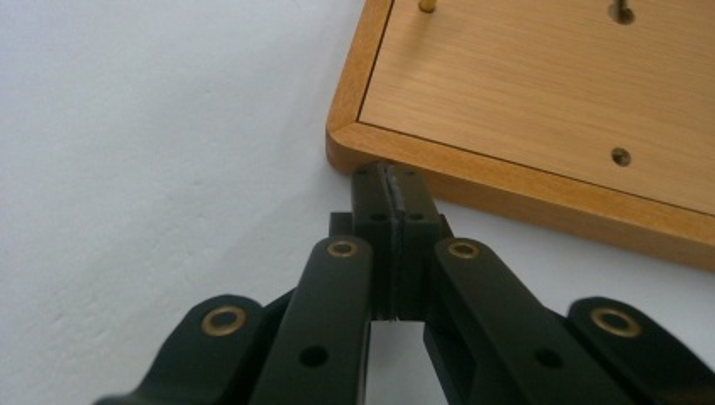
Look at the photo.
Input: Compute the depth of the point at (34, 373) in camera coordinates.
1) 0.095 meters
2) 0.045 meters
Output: 1)
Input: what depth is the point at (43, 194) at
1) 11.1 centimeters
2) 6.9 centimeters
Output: 1)
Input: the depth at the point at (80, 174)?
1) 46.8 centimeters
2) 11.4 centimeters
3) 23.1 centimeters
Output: 2)
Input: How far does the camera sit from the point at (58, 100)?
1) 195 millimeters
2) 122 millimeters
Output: 2)
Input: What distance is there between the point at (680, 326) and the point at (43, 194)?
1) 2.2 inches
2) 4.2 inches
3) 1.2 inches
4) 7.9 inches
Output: 4)
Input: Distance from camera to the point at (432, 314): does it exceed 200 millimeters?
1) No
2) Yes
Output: 1)
